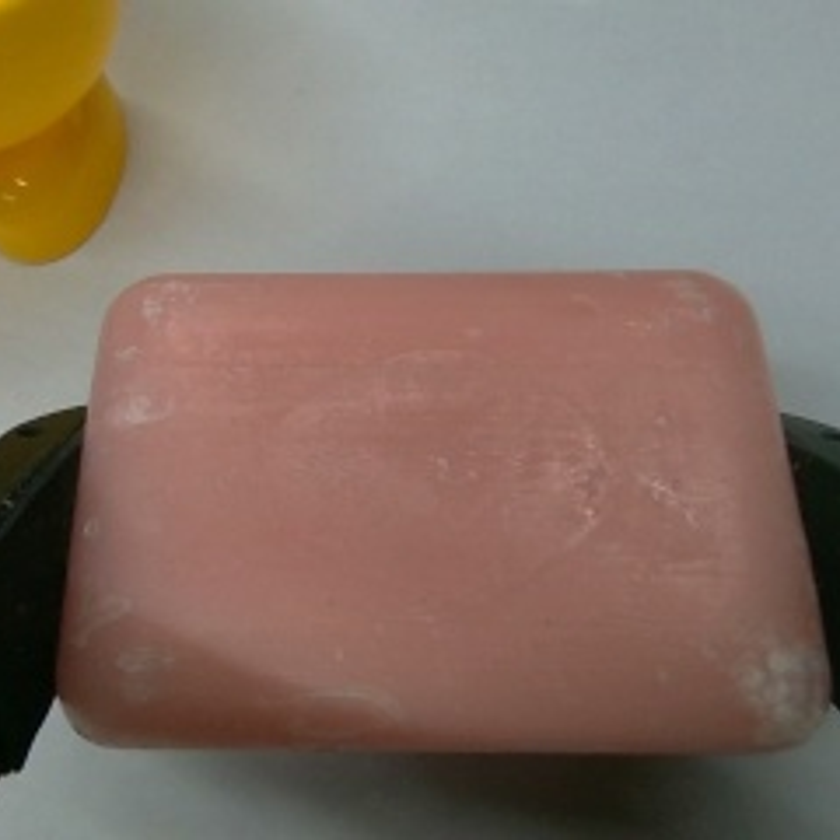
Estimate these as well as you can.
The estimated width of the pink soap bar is 1.8 inches.
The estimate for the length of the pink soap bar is 2.8 inches.
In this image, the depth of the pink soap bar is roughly 2.8 inches.
